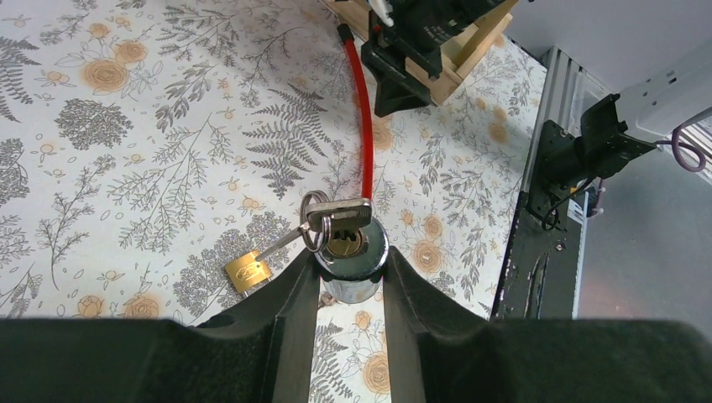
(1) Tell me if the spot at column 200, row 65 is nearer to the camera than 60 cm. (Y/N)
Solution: Y
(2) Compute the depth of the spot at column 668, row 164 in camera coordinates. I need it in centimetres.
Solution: 74.3
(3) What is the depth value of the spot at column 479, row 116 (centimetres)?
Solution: 57.5
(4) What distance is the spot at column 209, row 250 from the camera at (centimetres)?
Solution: 35.6
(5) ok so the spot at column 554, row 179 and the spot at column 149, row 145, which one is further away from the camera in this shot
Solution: spot at column 554, row 179
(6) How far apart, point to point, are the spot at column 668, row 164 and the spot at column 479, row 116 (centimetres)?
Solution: 48.5
